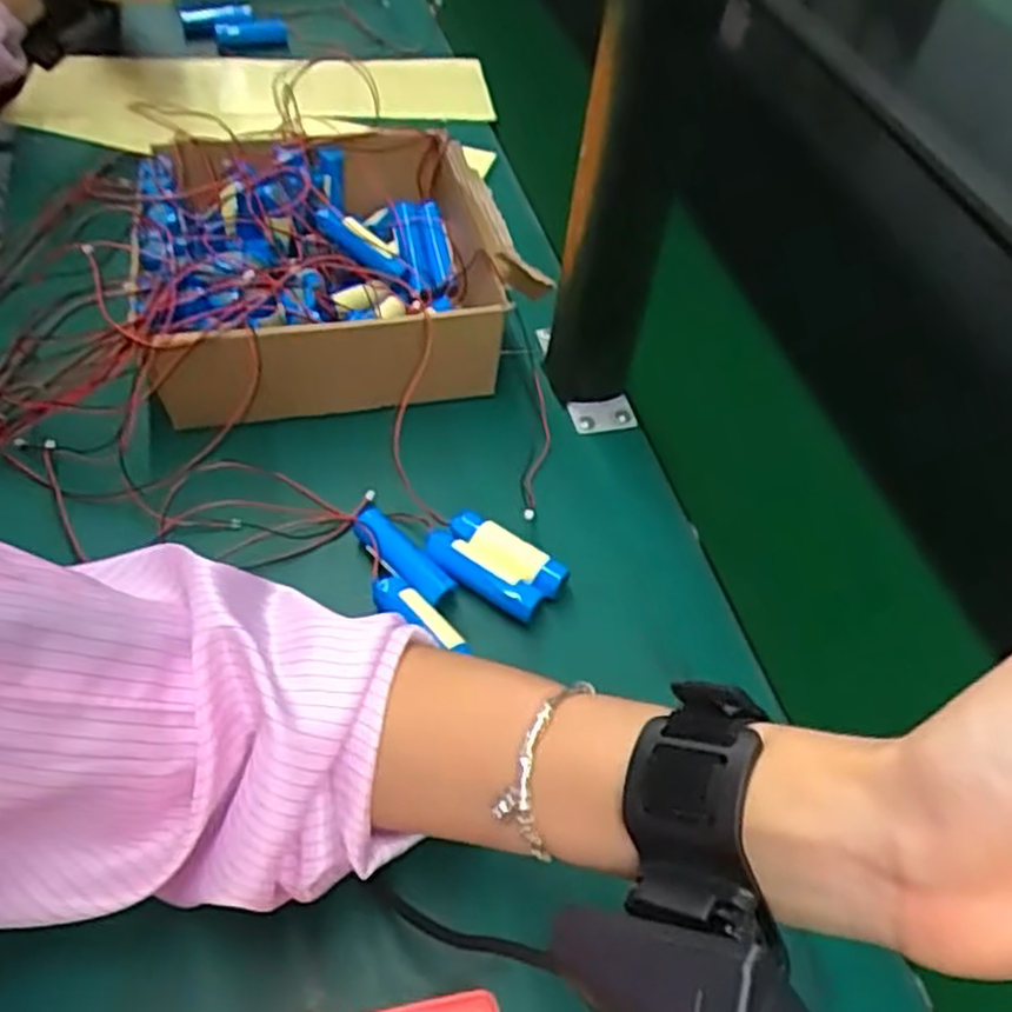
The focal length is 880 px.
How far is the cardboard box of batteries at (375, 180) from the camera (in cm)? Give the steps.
Opposite edges: (152, 353), (500, 351)
Actual size ≈ 21.7 cm
Apparent size = sqrt((500 - 152)^2 + (353 - 351)^2) = 348 px
Depth = focal length * actual size / apparent size = 880 * 21.7 / 348 = 54.9 cm
